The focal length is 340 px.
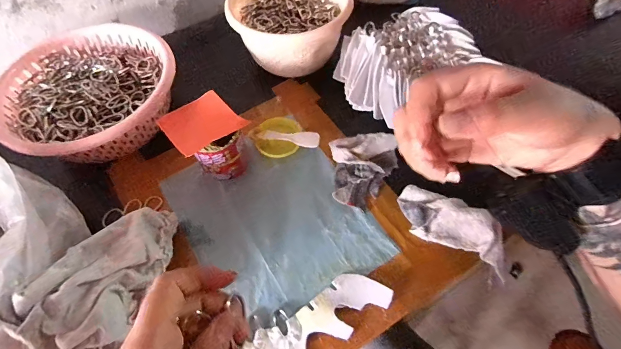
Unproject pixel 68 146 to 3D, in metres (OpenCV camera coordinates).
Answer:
(-0.284, -0.033, 0.402)

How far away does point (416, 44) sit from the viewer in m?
0.514

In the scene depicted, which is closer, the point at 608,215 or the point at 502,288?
the point at 608,215

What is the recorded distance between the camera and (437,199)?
40.9cm

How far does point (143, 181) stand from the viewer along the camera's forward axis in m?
0.454

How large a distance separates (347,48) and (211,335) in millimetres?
445

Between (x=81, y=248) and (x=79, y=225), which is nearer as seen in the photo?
(x=81, y=248)

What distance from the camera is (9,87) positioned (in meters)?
0.456

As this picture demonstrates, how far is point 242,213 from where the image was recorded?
1.397 feet

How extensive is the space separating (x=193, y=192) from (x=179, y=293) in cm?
26.5

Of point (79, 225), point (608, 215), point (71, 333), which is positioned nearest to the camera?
point (608, 215)

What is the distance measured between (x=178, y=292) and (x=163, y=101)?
1.073ft

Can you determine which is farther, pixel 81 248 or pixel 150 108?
pixel 150 108

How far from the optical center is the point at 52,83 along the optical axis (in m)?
0.463

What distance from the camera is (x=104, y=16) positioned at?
21.11 inches

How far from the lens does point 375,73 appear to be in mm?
483

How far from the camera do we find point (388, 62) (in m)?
0.489

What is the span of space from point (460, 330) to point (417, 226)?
0.787 m

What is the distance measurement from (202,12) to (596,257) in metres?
0.651

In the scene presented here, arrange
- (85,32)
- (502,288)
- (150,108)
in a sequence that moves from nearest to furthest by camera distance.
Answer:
(150,108)
(85,32)
(502,288)

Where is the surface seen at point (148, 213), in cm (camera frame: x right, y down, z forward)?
(-17.9, 4.3, 37.8)

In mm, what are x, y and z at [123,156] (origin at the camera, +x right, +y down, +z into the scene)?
(-250, -24, 457)

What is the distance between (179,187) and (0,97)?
0.842ft
